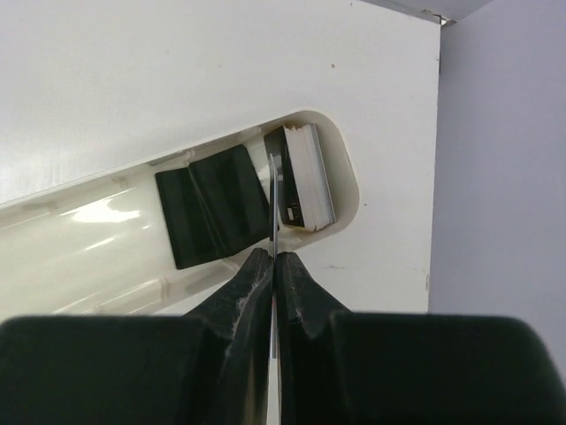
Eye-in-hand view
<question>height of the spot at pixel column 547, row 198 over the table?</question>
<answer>4.6 in</answer>
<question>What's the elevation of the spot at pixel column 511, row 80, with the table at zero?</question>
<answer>2.9 in</answer>
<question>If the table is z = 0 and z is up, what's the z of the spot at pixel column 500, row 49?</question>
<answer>2.3 in</answer>
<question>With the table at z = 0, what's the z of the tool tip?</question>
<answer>7.3 in</answer>
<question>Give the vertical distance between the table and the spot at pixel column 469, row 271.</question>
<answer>1.6 in</answer>
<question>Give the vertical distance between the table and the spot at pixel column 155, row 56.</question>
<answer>0.0 in</answer>
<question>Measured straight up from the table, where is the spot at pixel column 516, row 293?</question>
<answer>3.8 in</answer>
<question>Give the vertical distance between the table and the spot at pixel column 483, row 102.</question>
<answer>1.6 in</answer>
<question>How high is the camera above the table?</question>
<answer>12.8 in</answer>
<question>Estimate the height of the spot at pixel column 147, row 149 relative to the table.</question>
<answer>0.0 in</answer>
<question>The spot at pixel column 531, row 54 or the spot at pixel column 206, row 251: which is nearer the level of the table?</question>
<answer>the spot at pixel column 206, row 251</answer>
